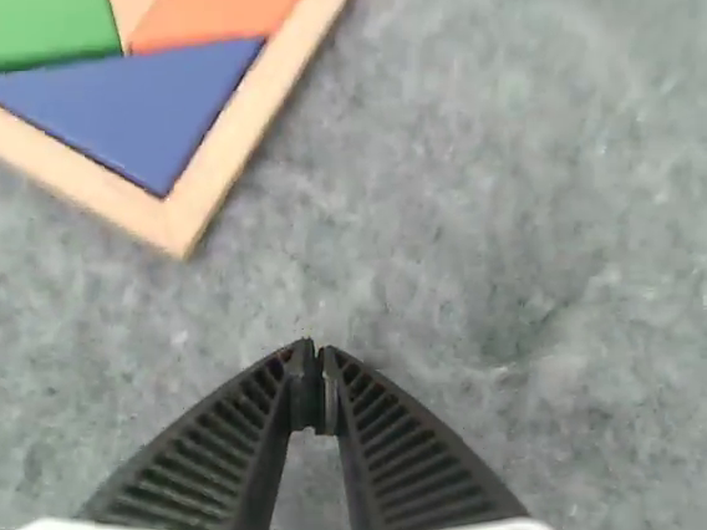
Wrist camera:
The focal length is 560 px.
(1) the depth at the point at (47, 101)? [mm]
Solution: The point at (47, 101) sits about 121 millimetres away.
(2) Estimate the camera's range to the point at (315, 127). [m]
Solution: Depth: 0.141 metres.
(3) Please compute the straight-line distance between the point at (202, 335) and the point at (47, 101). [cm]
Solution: I get 6.1 centimetres.
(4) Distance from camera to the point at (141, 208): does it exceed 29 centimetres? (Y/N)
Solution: N
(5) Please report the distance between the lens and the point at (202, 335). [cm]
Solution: Looks like 12.7 centimetres.
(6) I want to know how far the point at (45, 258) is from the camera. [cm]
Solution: Roughly 12.0 centimetres from the viewpoint.
